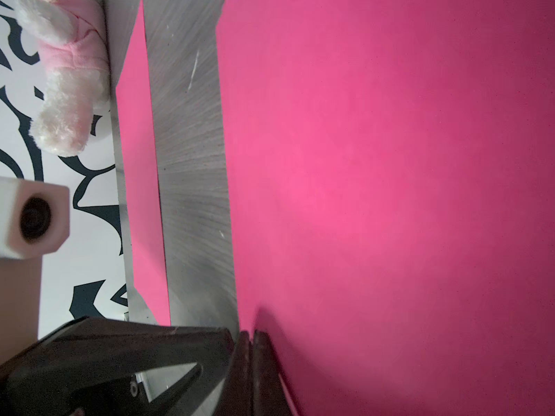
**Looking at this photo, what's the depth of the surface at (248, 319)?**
approximately 10.4 cm

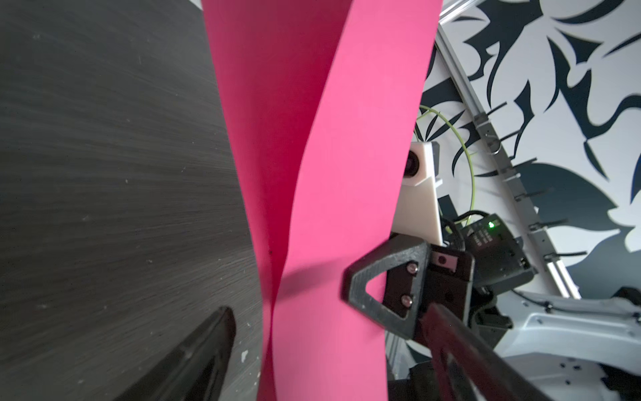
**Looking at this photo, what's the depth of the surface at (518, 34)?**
approximately 63.6 cm

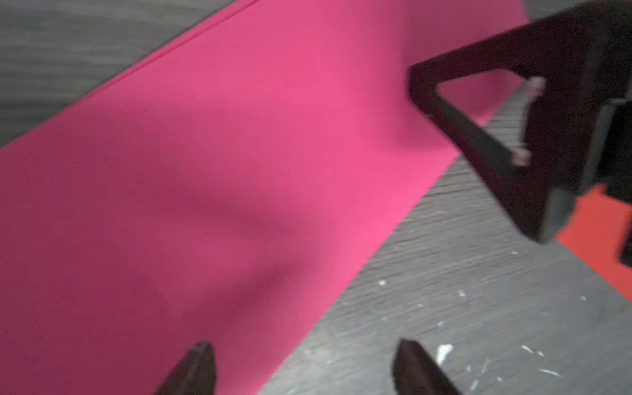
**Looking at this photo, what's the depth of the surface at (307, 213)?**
approximately 13.1 cm

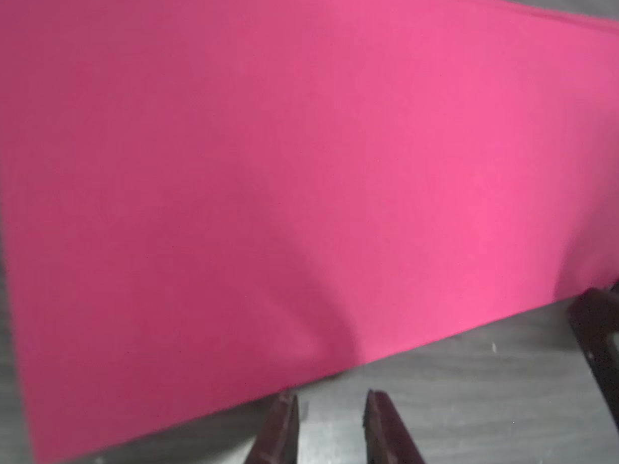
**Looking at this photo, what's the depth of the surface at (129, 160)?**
approximately 7.5 cm

